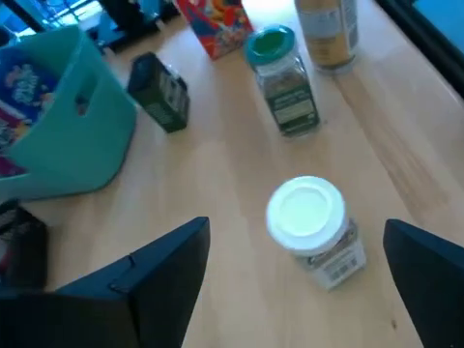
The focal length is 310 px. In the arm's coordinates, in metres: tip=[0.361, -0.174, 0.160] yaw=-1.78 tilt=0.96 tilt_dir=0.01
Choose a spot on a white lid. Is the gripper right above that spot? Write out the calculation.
White lid: pixel (305, 211)
Where the gripper would land: (345, 312)
Gap right in the picture ≈ -0.006 m
Gap up in the picture ≈ 0.037 m
Picture right, in the arm's axes = (cos(yaw), sin(yaw)) = (cos(-1.78), sin(-1.78)) = (-0.208, -0.978)
Picture up, in the arm's axes = (-sin(yaw), cos(yaw)) = (0.978, -0.208)
Move = gap right · picture right + gap up · picture up = -0.006 · (-0.208, -0.978) + 0.037 · (0.978, -0.208) = (0.037, -0.002) m
Target = tip + move = (0.361, -0.174) + (0.037, -0.002) = (0.398, -0.176) m
Distance to move = √(0.037² + (-0.002)²) = 0.037 m
Lined up (within 0.02 m)? 0.037 ≥ 0.02, so no
